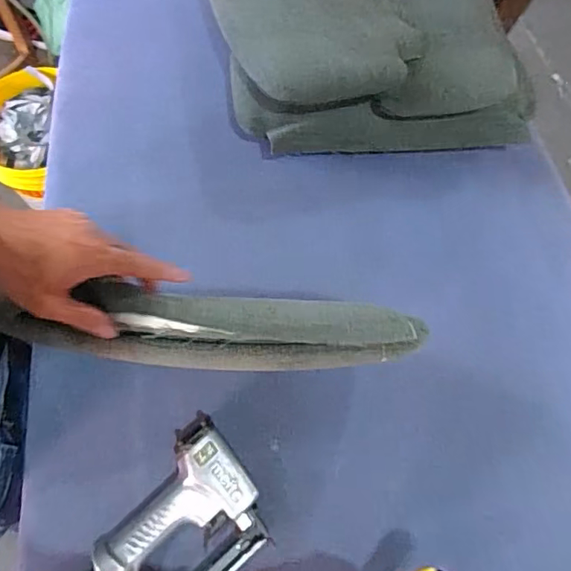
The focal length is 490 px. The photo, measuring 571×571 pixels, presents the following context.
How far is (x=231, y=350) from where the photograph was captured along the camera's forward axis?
432 mm

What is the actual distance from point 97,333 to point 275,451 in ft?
0.941

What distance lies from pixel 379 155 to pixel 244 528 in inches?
19.86

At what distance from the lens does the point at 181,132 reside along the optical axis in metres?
0.716

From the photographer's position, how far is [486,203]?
0.754m

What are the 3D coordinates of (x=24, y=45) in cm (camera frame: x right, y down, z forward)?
(-82.5, -75.7, 134.1)

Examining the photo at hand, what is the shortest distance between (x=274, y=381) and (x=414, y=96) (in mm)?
428

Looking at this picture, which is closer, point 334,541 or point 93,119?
point 334,541

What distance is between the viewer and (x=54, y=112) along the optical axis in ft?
2.291

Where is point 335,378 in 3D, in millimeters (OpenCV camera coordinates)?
(54, 104, 641)

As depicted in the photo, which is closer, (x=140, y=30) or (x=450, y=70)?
(x=450, y=70)

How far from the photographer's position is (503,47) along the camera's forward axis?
67.5 centimetres

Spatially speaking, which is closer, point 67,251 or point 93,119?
point 67,251

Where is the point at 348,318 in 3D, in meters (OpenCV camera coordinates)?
(0.048, 0.021, 0.424)

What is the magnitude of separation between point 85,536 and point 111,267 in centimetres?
33.8

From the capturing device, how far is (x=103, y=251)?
37.0cm

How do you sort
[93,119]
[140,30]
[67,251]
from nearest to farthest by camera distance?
[67,251] → [93,119] → [140,30]

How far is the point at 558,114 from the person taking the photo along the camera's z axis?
5.725 feet

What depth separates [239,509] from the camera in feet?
1.799

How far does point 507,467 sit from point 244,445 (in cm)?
30.2

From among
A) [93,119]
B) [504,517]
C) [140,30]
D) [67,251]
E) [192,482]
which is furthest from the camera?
[140,30]

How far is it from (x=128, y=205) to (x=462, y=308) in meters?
0.480

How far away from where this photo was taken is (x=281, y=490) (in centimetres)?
58.8
